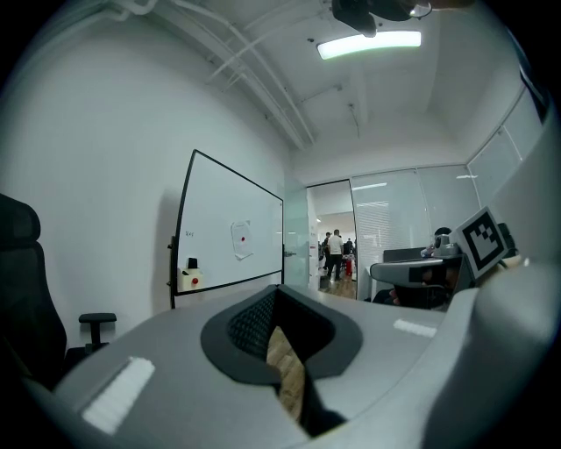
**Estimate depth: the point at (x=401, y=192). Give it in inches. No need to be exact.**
67 in, roughly.

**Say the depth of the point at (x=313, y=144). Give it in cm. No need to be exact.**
About 278 cm.

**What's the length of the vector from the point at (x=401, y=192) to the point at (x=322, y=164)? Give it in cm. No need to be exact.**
Approximately 162 cm.

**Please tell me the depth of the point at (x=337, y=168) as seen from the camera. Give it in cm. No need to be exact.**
The camera is 244 cm from the point at (x=337, y=168).

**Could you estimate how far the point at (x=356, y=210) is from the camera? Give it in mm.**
It's 2106 mm away.

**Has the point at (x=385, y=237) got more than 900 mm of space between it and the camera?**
Yes.

